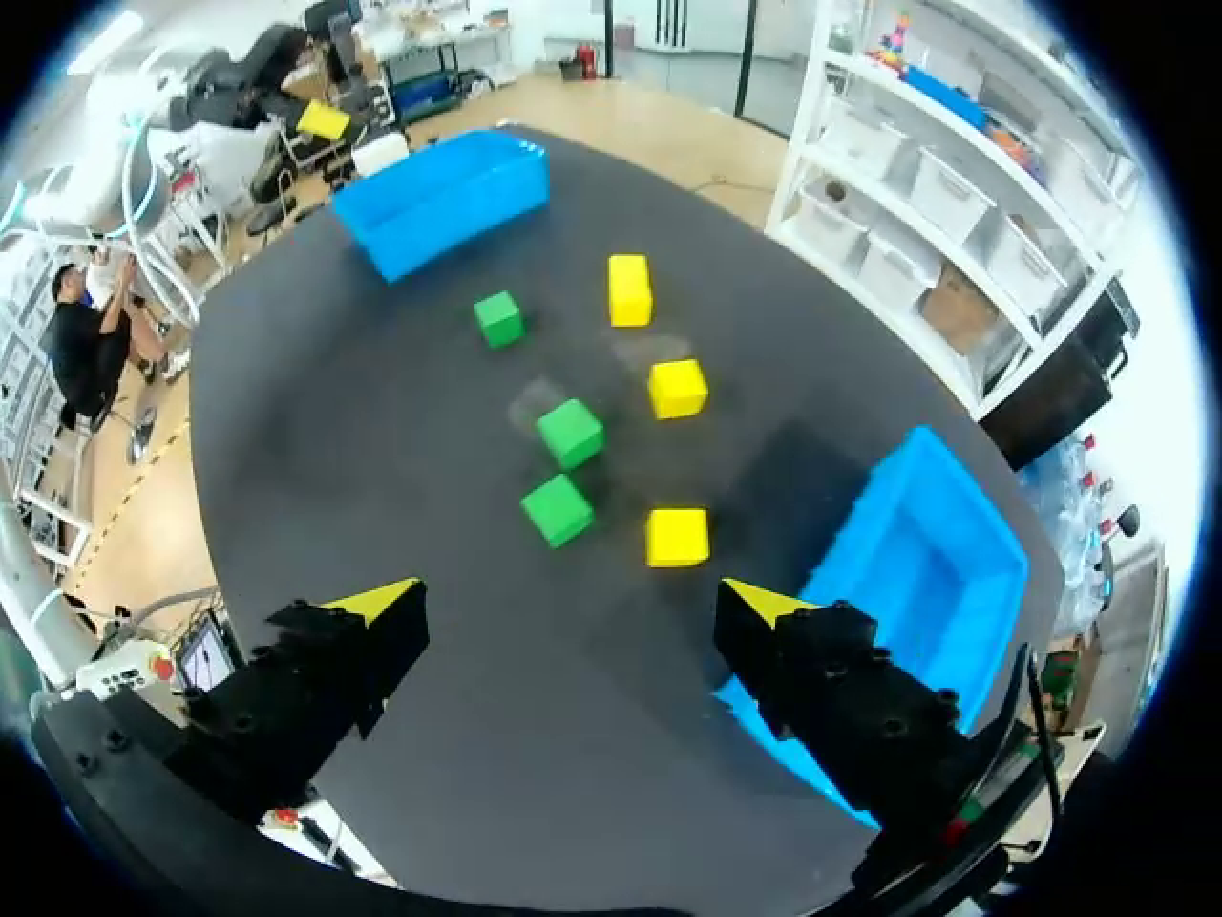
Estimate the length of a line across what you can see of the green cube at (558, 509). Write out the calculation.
True size ≈ 3.3 cm
Edge pixels: (537, 526), (581, 493)
Size in pixels = √((581 − 537)² + (526 − 493)²) = 55 px
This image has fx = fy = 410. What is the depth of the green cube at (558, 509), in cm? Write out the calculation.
Depth = focal length × true size / size in pixels = 410 × 3.3 / 55 = 24.6 cm
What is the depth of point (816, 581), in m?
0.22
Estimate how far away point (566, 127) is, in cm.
202.1
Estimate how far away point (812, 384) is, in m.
0.30
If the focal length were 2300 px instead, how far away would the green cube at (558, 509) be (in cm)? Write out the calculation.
Depth = focal length × true size / size in pixels = 2300 × 3.3 / 55 = 138.0 cm
